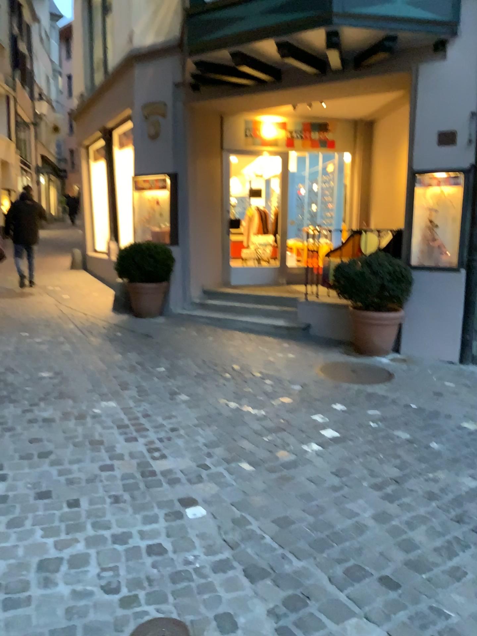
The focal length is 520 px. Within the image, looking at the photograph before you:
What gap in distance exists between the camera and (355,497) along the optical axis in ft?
8.54

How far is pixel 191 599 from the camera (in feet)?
6.11

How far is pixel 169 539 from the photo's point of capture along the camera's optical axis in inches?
86.4

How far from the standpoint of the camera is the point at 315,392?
4180 mm

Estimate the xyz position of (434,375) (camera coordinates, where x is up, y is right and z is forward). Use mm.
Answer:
(-581, 1787, 4754)

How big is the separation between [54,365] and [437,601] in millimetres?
3635

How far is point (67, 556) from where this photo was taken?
2.05m

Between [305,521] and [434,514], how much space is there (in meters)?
0.63

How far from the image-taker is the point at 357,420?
3641mm

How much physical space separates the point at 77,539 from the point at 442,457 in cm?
209

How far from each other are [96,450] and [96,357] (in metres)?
1.98

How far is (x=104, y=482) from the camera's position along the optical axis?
8.72 feet

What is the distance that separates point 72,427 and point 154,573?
1541 millimetres

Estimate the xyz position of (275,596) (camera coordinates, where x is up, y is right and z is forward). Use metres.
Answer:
(-1.03, 0.14, 1.89)

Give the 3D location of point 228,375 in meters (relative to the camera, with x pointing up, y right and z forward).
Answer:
(-0.55, -0.08, 4.52)

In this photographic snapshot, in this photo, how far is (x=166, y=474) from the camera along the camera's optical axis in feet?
9.07

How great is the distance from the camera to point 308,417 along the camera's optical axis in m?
3.64
